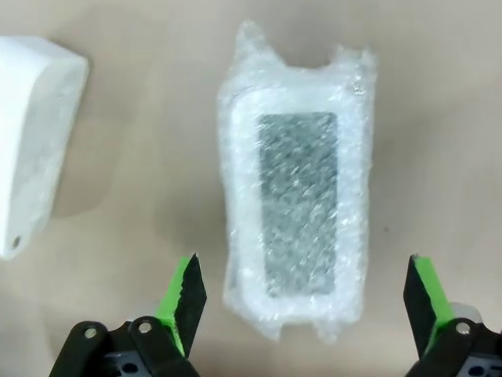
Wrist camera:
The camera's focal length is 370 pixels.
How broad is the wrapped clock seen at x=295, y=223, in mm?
79 mm

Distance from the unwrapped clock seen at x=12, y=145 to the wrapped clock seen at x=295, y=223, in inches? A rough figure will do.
6 in

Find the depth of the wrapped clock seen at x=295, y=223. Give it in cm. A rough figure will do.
20 cm

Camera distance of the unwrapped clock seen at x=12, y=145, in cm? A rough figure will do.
16 cm

